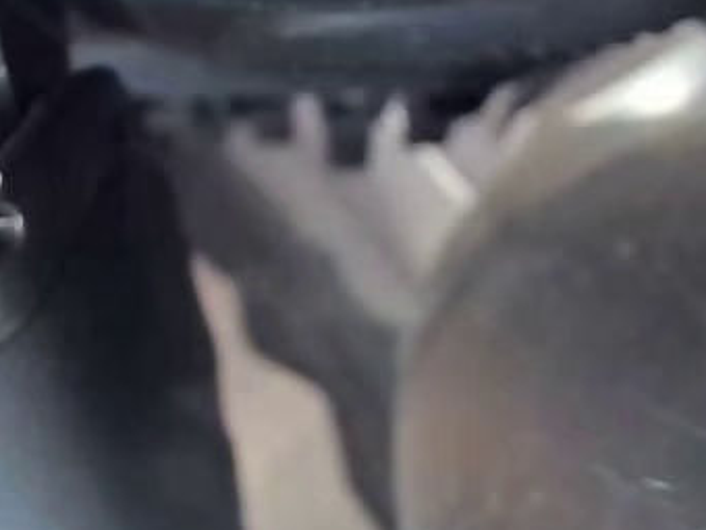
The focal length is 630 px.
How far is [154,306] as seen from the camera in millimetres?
66

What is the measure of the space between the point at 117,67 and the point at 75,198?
16 millimetres

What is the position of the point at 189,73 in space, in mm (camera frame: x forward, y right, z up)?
(65, -18, 21)

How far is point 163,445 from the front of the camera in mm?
66

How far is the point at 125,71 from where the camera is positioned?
0.064 metres

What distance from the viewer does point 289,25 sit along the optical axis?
0.061m

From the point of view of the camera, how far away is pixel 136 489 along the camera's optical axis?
6.4 centimetres

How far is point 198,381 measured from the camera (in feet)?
0.239

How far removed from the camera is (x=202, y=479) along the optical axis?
0.233 feet

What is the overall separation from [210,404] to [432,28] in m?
0.049

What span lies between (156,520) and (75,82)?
1.83 inches

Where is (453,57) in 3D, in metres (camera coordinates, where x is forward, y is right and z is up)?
(0.065, 0.010, 0.021)

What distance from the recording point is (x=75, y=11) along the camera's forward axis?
0.186ft

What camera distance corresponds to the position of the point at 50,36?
56 millimetres

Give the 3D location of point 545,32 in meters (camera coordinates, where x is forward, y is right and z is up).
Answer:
(0.063, 0.018, 0.023)
